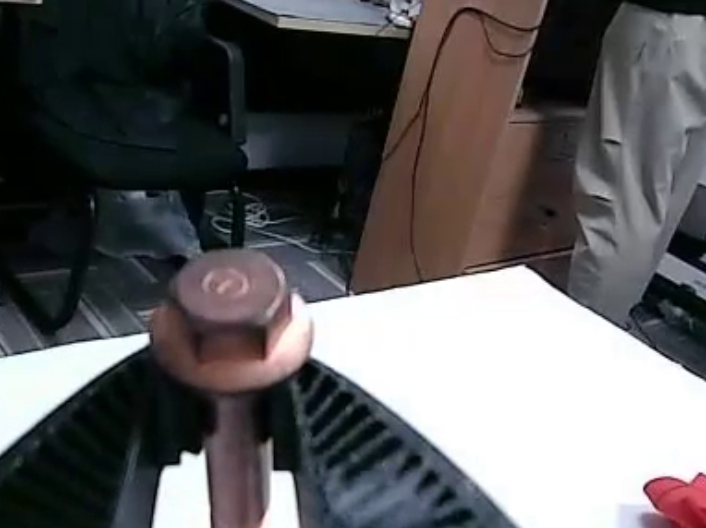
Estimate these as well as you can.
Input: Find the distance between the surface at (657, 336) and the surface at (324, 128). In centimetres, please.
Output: That's roughly 119.2 centimetres.
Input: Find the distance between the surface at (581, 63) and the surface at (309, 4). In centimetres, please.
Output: That's roughly 73.3 centimetres.
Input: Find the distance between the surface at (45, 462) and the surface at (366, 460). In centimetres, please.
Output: That's roughly 3.9 centimetres.
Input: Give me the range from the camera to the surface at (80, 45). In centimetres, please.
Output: 190.8 centimetres.
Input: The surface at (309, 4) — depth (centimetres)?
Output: Its depth is about 226.1 centimetres.
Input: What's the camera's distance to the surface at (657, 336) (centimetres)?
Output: It's 254.4 centimetres away.
